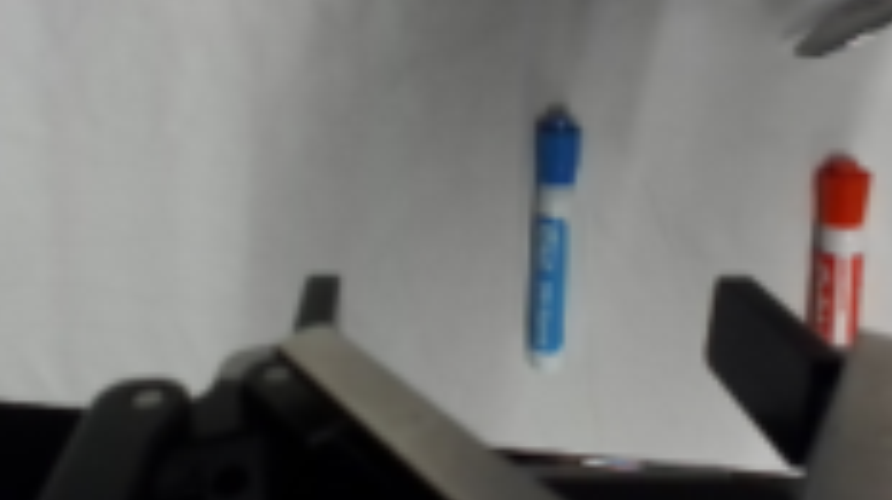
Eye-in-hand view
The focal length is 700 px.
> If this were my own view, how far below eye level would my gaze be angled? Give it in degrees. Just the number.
65
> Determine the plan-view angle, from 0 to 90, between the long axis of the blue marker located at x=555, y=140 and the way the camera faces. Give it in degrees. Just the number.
3
